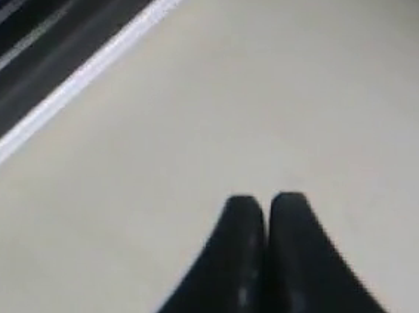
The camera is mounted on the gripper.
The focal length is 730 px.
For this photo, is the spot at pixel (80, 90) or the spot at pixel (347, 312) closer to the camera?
I'd say the spot at pixel (347, 312).
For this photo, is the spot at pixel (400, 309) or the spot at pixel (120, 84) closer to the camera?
I'd say the spot at pixel (400, 309).
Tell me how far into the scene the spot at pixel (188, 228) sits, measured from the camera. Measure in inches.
Roughly 11.9 inches.
